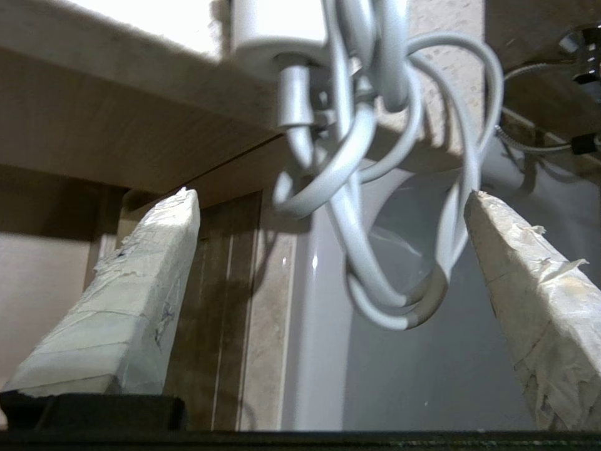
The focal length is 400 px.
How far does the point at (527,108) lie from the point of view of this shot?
676 mm
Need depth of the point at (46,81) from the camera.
166 mm
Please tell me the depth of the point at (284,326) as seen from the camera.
410 mm
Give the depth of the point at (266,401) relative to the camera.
395 mm
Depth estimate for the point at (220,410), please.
420 mm
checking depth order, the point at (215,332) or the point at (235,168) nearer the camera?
the point at (235,168)
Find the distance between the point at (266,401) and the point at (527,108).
624 mm
